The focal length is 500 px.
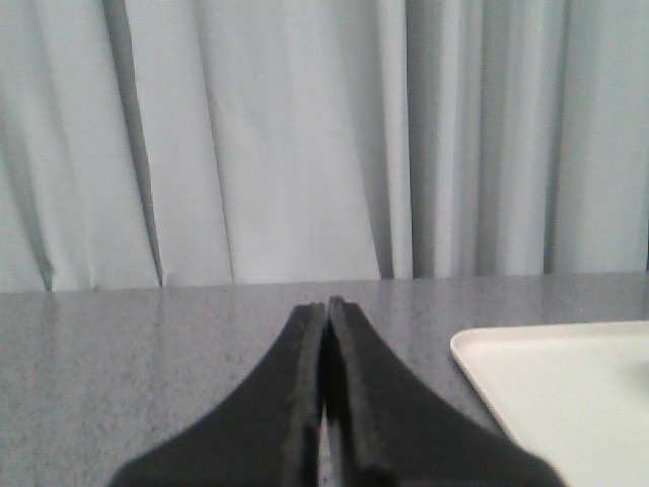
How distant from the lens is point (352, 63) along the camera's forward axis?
0.607 m

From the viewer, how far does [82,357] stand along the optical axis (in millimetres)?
438

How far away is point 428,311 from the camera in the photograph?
0.526 m

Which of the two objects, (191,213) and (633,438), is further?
(191,213)

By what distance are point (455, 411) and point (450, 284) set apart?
559 mm

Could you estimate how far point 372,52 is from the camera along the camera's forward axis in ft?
1.993

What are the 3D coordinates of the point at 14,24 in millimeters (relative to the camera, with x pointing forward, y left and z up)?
(570, 354, 223)

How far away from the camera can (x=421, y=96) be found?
24.91 inches

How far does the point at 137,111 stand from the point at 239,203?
0.162 m

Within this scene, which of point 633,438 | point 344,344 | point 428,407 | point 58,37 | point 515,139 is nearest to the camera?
point 428,407

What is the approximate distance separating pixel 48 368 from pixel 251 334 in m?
0.172

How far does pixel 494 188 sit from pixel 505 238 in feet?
0.224

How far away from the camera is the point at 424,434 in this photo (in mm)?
66

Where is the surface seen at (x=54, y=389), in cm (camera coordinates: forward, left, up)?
(38.5, 20.8, -12.9)

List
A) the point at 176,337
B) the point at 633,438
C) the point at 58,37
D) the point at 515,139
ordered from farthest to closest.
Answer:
the point at 515,139 → the point at 58,37 → the point at 176,337 → the point at 633,438

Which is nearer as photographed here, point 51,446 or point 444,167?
point 51,446

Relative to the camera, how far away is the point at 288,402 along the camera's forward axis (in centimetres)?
7.5

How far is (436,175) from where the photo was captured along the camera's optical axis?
2.107ft

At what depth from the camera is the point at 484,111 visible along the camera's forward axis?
0.645 m

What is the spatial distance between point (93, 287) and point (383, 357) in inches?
24.12

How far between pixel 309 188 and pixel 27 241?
351mm

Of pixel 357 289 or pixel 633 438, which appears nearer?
pixel 633 438

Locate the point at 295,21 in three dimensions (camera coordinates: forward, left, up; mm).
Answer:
(583, 35, 232)
